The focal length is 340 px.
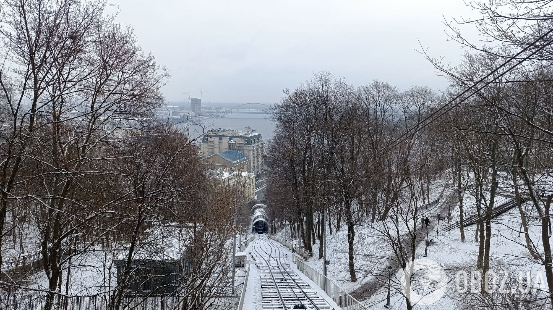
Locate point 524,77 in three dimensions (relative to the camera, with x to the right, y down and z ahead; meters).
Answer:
(5.85, -1.83, 8.06)

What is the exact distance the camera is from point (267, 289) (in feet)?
48.8

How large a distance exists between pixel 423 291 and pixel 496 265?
7.66ft

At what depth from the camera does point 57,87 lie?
6.82 m

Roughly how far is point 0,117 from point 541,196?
1329cm

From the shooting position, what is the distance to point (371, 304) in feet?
45.6

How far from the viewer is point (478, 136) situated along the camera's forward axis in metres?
12.1

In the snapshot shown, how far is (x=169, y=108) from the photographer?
795 cm

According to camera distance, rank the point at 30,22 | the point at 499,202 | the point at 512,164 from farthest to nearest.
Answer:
the point at 499,202
the point at 512,164
the point at 30,22

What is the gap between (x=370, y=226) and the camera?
10.3 meters

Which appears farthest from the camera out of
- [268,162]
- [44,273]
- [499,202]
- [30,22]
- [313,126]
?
[268,162]

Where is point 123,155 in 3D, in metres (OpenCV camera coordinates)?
(-2.88, 0.02, 6.42)

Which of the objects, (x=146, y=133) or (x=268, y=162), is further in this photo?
(x=268, y=162)

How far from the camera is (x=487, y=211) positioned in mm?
13922

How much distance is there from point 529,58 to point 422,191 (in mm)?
7940

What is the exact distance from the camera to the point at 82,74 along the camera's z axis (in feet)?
22.8

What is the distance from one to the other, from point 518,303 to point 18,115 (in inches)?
357

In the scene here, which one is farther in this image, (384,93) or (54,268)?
(384,93)

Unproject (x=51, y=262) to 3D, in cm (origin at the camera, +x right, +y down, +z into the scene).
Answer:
(-452, 217, 687)

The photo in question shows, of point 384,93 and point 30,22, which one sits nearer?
point 30,22

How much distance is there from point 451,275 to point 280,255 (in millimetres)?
17977

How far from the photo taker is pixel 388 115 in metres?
35.8

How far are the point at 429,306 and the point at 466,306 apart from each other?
3516mm
